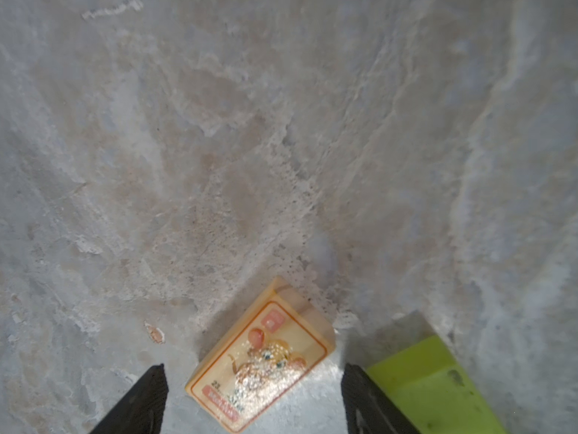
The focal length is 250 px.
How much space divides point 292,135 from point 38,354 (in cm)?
18.3

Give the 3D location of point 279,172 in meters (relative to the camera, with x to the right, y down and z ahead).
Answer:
(-0.004, -0.015, 0.094)

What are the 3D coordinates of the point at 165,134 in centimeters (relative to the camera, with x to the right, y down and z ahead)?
(-5.0, -3.1, 9.7)

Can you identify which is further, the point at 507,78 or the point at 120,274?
the point at 120,274

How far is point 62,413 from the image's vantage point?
0.128 metres

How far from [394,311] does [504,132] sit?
0.062 m

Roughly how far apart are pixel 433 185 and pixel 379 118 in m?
0.027

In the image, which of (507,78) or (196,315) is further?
(196,315)

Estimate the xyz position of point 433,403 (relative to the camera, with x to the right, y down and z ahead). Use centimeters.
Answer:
(4.6, 5.7, 8.5)

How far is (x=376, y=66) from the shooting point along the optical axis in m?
0.087

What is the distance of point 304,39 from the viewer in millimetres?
88

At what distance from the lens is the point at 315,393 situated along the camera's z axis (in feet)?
0.350

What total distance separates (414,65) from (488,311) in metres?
0.079

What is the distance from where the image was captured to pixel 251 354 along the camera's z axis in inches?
3.57

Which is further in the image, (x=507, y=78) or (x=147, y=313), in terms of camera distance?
(x=147, y=313)

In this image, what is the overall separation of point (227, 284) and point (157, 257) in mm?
34

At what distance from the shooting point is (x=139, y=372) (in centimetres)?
11.6

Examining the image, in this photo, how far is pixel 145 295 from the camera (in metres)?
0.109

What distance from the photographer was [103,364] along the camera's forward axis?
118 millimetres

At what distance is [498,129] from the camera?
3.40 inches

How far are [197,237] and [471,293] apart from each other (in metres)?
0.102
